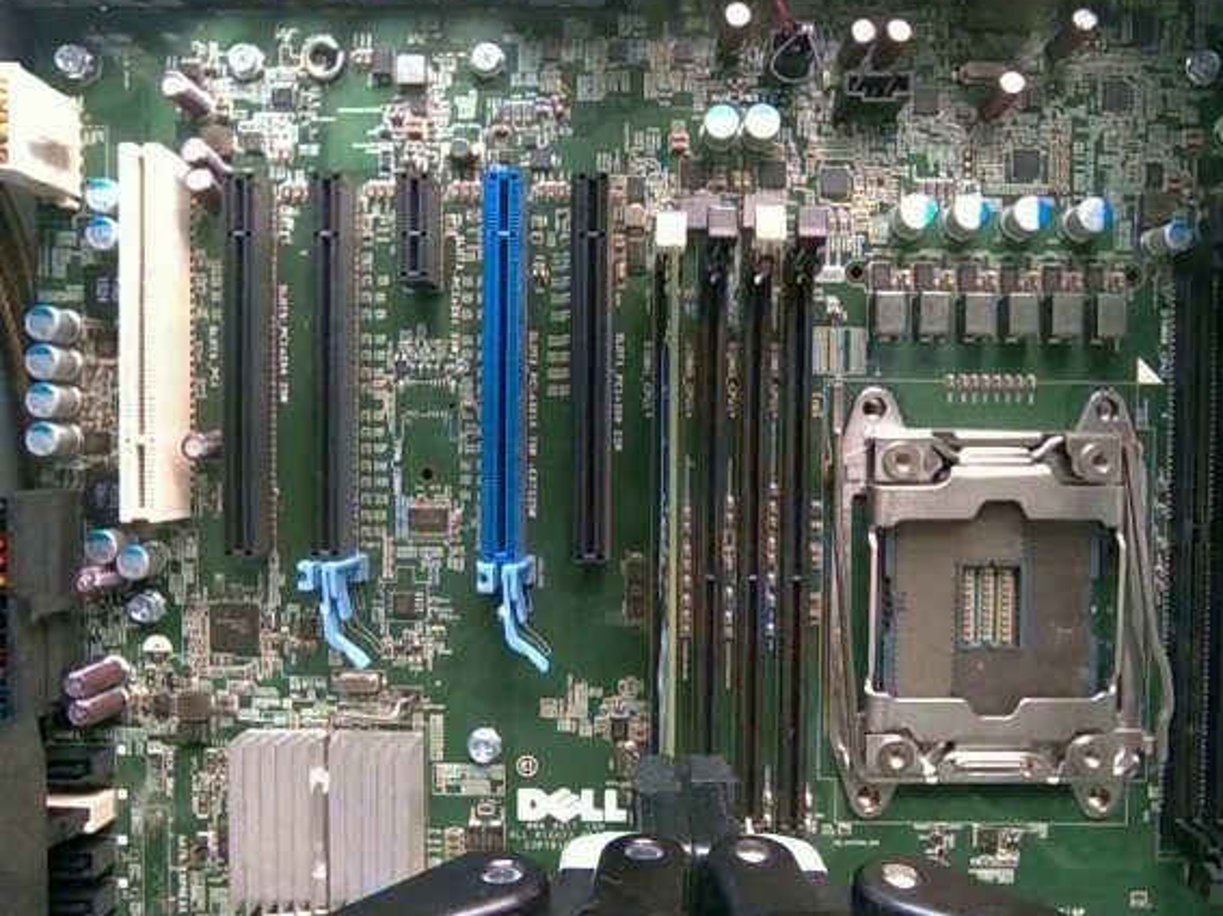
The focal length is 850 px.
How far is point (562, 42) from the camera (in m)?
0.203
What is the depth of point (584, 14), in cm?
20.3
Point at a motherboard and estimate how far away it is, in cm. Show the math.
Location: (560, 398)
Opposite edges: (40, 463), (1191, 461)
Span in pixels = sqrt((1191 - 40)**2 + (463 - 461)**2) = 1151 px
Physical span ~ 27.7 cm
Distance from the camera = focal length * physical span / span in pixels = 850 * 27.7 / 1151 = 20.5 cm
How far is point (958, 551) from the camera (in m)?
0.201
